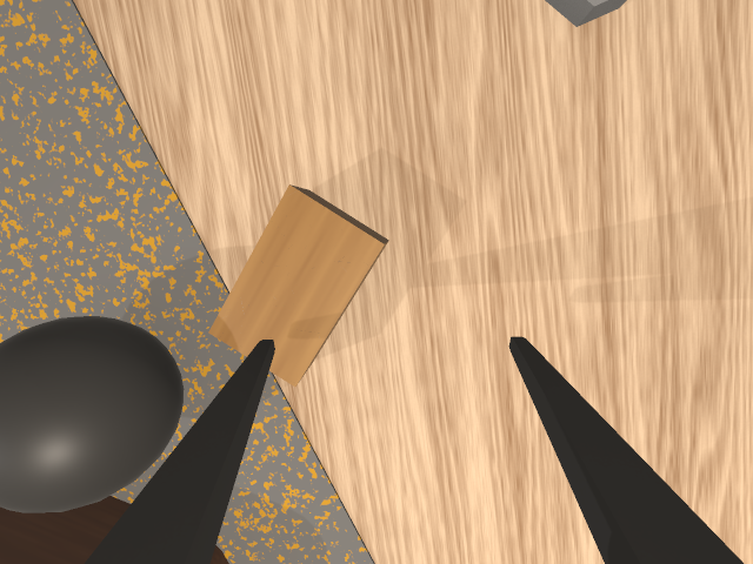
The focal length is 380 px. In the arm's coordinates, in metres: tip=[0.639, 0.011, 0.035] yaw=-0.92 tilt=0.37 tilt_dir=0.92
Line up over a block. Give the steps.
Block: pixel (298, 282)
Where the gripper would land: (396, 321)
Gap right in the image ≈ -0.033 m
Gap up in the image ≈ 0.020 m
Image right, in the arm's axes = (cos(yaw), sin(yaw)) = (cos(-0.92), sin(-0.92)) = (0.606, -0.796)
Image up, in the arm's axes = (-sin(yaw), cos(yaw)) = (0.796, 0.606)
Move = gap right · image right + gap up · image up = -0.033 · (0.606, -0.796) + 0.020 · (0.796, 0.606) = (-0.004, 0.038) m
New position = tip + move = (0.639, 0.011) + (-0.004, 0.038) = (0.635, 0.049) m
Length of the move = √((-0.004)² + 0.038²) = 0.038 m
Lined up to begin with (within 0.02 m)? 0.038 ≥ 0.02, so no
